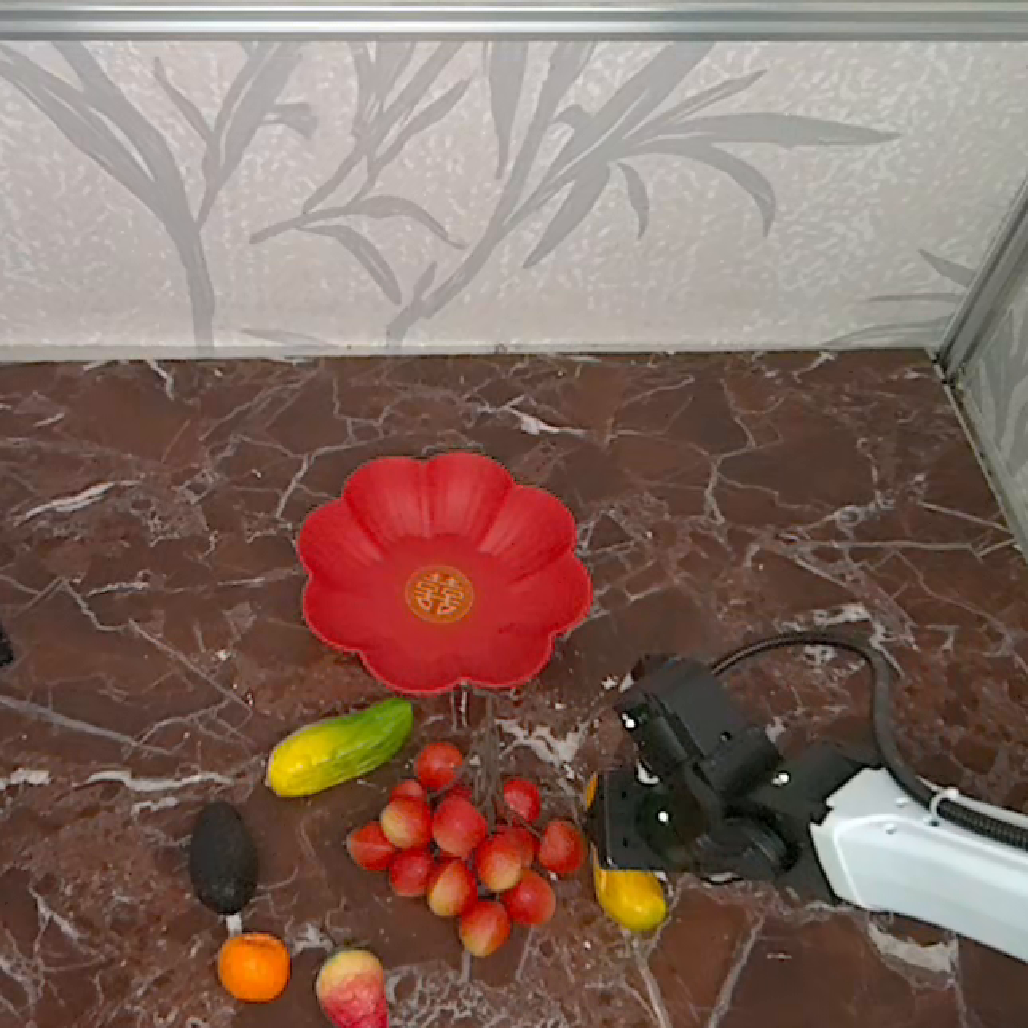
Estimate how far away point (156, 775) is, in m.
0.94
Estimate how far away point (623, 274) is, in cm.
121.1
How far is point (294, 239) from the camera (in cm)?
116.8
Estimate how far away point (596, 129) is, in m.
1.08
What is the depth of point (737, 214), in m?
1.16
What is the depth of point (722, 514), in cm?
111.9
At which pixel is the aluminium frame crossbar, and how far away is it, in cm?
(1001, 15), 97.0 cm
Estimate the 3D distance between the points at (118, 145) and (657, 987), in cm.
83.3
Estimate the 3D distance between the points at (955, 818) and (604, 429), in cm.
64.0
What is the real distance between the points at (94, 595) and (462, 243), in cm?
49.8
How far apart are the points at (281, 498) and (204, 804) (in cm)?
31.2
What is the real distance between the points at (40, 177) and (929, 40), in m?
0.81
